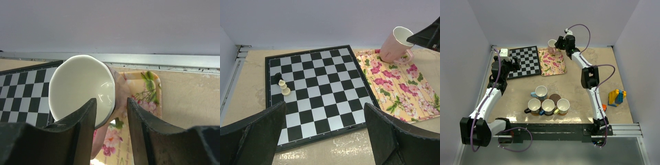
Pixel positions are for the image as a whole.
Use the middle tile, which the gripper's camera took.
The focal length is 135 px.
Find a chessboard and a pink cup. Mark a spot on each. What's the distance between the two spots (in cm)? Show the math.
Chessboard: at (316, 89), depth ~ 40.9 cm
Pink cup: at (395, 46), depth ~ 42.7 cm
Offset in the image plane ~ 28.6 cm
Depth offset = 42.7 - 40.9 = 1.8 cm
Distance = sqrt(offset in the image plane**2 + depth offset**2) = sqrt(28.6**2 + 1.8**2) = 28.7 cm
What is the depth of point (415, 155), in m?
0.060
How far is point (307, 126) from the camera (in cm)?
34.9
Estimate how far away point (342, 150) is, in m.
0.341
